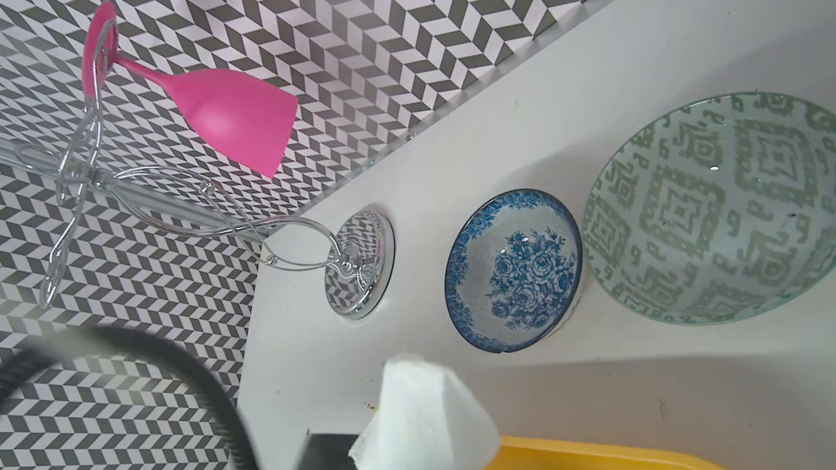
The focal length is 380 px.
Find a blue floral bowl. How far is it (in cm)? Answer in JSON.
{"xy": [514, 263], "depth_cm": 33.0}
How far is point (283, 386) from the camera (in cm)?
63.0
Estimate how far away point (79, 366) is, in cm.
71.6
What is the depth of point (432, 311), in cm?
41.0
